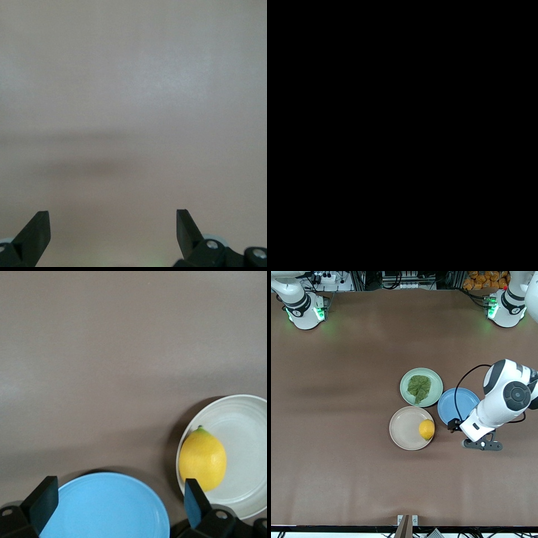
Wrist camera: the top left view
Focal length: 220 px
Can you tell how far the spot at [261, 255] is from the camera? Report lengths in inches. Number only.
4
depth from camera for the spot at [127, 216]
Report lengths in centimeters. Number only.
66
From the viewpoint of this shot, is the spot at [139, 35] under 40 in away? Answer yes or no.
Yes
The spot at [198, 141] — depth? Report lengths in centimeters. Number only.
62
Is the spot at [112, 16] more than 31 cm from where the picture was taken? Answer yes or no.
Yes
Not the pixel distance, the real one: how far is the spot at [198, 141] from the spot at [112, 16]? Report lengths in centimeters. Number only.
42
